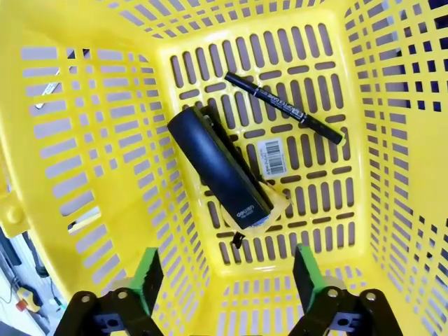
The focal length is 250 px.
The black stapler seen at (218, 169) has a depth from the camera of 7.9 inches.
When the basket floor seen at (315, 203) and the slim black pen seen at (283, 107) are compared by camera distance, the farther is the basket floor.
The real-world distance between the spot at (28, 320) and the spot at (315, 74) is approximately 44.8 inches.
The distance from the camera to the spot at (415, 44) is 4.3 inches.
